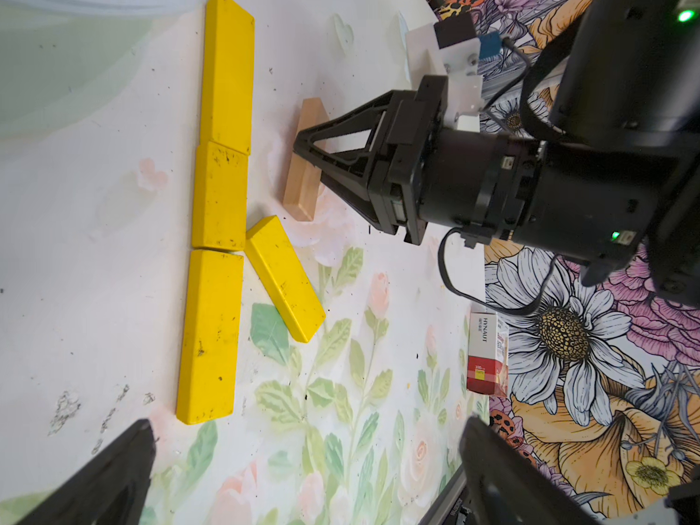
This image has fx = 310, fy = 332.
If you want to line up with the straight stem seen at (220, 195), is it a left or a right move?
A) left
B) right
A

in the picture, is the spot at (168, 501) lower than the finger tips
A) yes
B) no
A

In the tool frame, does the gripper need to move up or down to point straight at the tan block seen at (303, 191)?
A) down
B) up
B

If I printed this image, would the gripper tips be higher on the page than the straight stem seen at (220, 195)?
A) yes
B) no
B

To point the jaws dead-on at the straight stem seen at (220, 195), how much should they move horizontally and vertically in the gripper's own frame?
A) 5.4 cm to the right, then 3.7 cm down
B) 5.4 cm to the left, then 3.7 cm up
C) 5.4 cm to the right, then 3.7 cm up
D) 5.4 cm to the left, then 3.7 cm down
B

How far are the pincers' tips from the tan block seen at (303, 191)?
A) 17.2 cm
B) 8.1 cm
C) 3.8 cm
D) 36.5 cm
A

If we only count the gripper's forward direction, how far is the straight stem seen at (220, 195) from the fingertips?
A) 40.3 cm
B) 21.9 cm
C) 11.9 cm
C

